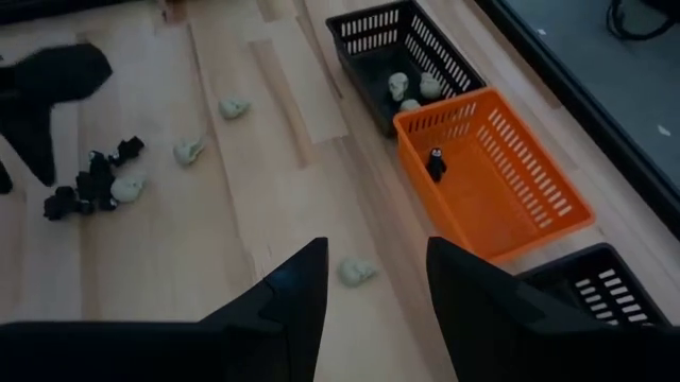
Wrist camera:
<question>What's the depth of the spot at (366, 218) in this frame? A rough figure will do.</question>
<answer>approximately 0.33 metres</answer>
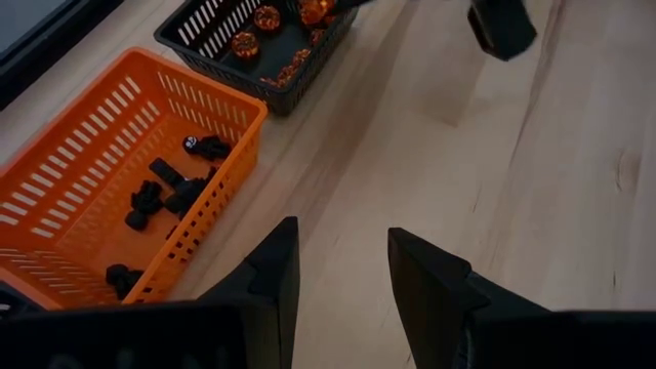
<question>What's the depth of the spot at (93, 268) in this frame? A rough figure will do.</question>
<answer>approximately 0.22 metres</answer>
